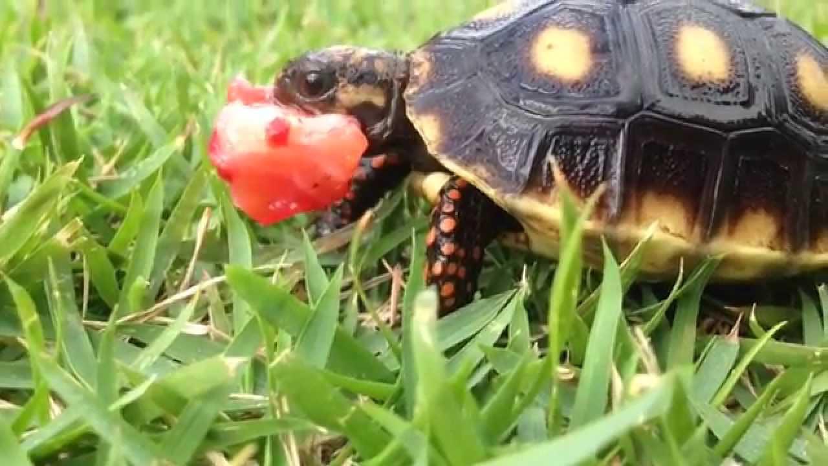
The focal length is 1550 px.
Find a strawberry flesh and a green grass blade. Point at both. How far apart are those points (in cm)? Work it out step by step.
Strawberry flesh: pixel (283, 154), depth ≈ 24.9 cm
Green grass blade: pixel (599, 347), depth ≈ 21.5 cm
Offset across the image ≈ 5.5 cm
Depth offset = 24.9 − 21.5 = 3.4 cm
Straight-line distance = √(offset across the image² + depth offset²) = √(5.5² + 3.4²) = 6.5 cm
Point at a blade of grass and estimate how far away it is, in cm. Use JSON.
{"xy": [594, 432], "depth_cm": 18.7}
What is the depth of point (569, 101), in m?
0.251
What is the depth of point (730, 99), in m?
0.254
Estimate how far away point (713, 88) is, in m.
0.254
